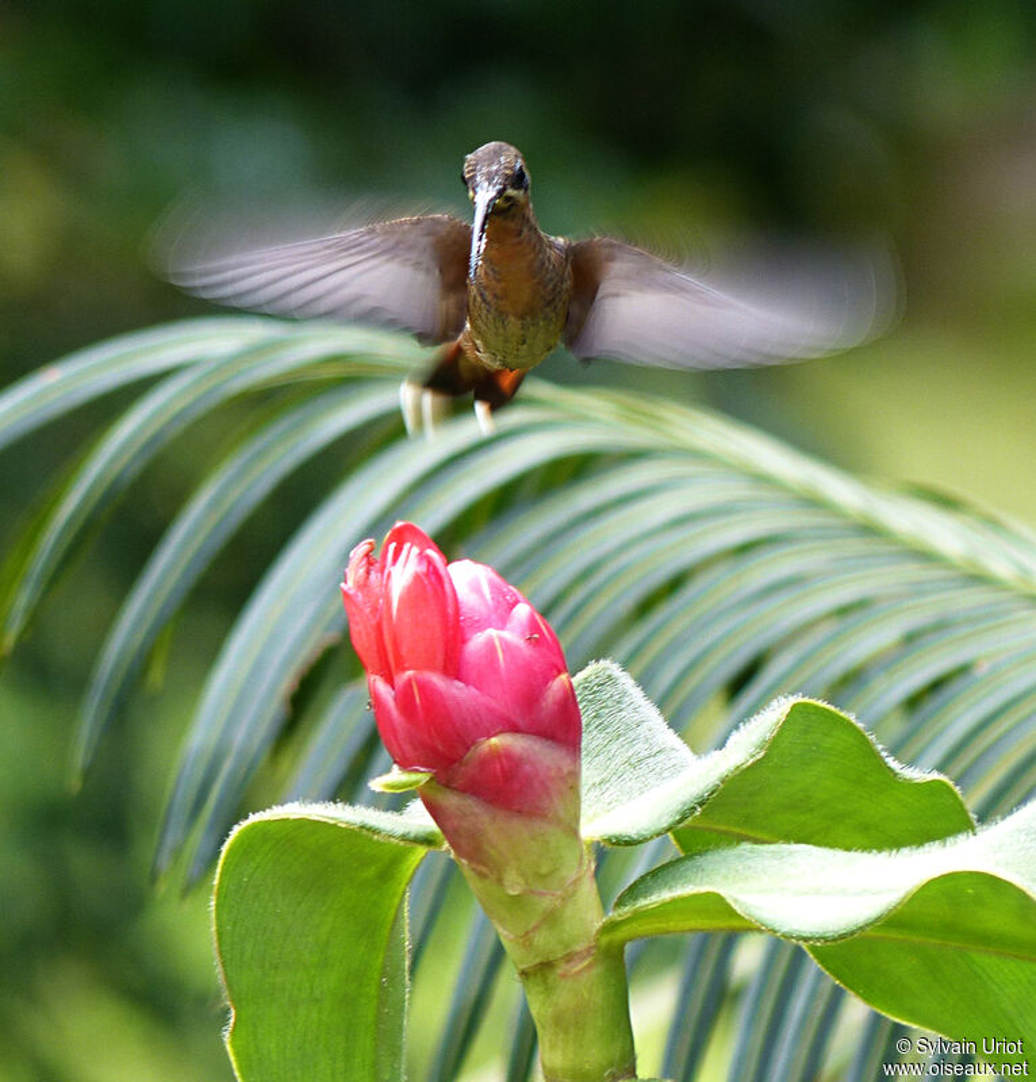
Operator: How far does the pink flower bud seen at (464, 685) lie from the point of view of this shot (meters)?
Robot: 0.390 meters, roughly.
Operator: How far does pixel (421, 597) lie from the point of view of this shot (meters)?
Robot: 0.387 meters, roughly.
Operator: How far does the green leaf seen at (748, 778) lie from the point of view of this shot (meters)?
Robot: 0.403 meters, roughly.
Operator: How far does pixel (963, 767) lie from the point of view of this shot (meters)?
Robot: 0.567 meters, roughly.
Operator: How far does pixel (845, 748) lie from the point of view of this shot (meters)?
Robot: 0.401 meters, roughly.
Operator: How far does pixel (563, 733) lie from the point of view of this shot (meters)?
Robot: 0.394 meters, roughly.
